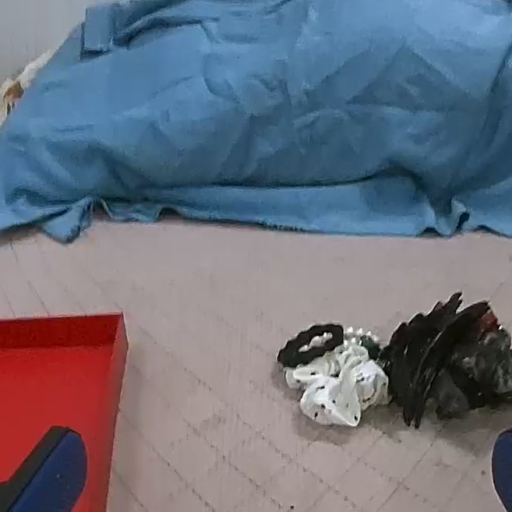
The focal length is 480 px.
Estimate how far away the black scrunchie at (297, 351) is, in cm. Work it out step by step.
True size ~ 5.9 cm
Opposite edges: (277, 360), (343, 327)
Size in the image = sqrt((343 - 277)**2 + (360 - 327)**2) = 74 px
Distance = focal length * true size / size in the image = 480 * 5.9 / 74 = 38.3 cm
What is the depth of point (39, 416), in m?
0.323
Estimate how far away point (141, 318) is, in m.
0.450
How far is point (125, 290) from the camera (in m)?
0.492
